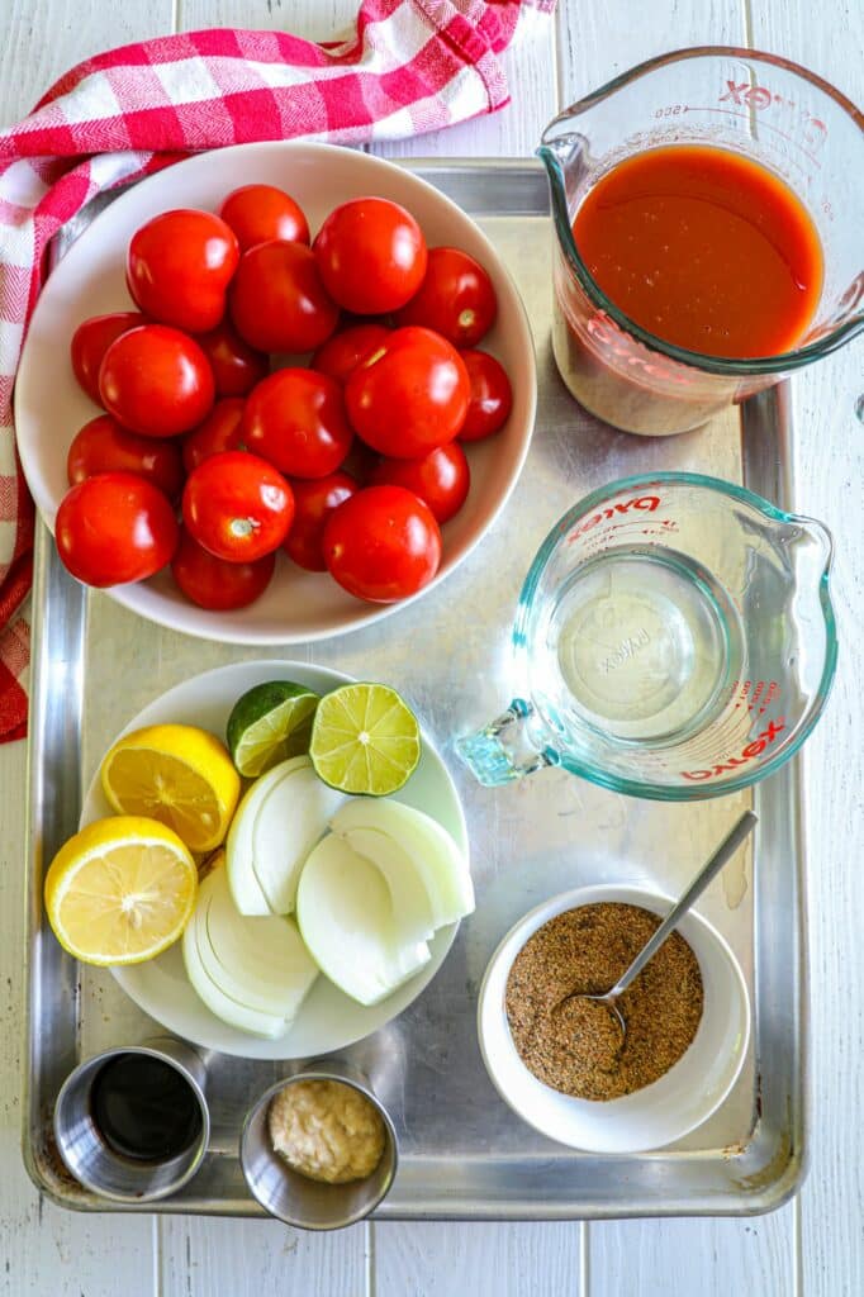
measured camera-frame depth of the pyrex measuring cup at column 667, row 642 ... 28 in
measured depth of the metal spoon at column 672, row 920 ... 27 in
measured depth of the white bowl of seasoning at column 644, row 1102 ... 27 in
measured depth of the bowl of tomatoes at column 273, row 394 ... 26 in
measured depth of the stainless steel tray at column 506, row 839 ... 28 in
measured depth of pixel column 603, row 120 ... 26 in
